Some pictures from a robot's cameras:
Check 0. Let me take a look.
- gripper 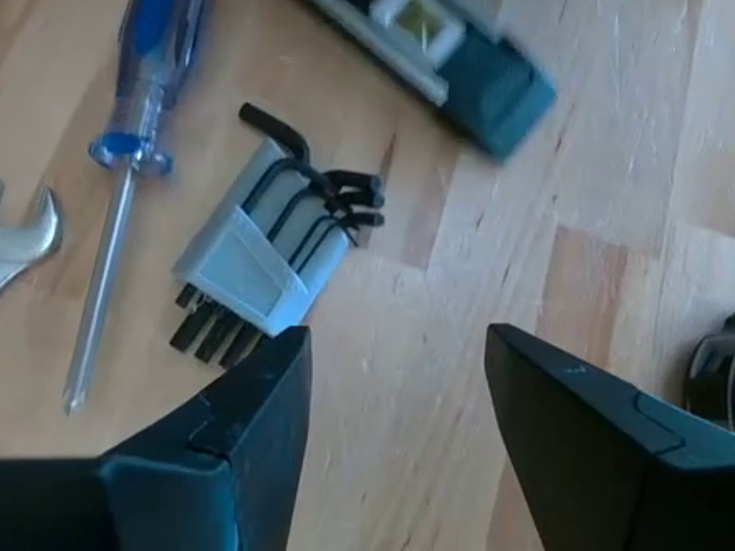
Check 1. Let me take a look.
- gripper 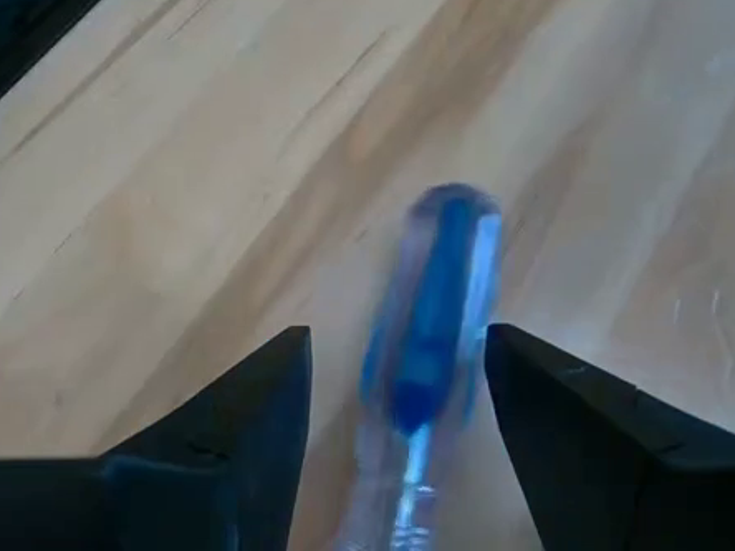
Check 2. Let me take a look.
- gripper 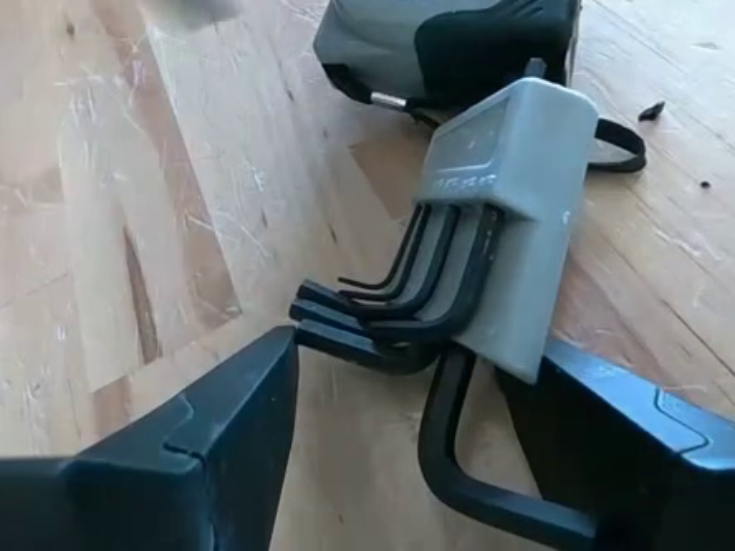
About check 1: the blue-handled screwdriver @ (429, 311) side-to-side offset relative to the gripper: Right: 0.8 cm.
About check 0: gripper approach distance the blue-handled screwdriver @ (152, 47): 8.8 cm.
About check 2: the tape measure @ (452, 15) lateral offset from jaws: Right: 1.0 cm.
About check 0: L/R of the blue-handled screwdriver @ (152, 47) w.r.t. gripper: Left.
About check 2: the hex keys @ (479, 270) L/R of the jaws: Right.
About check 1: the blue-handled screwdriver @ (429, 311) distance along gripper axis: 2.2 cm.
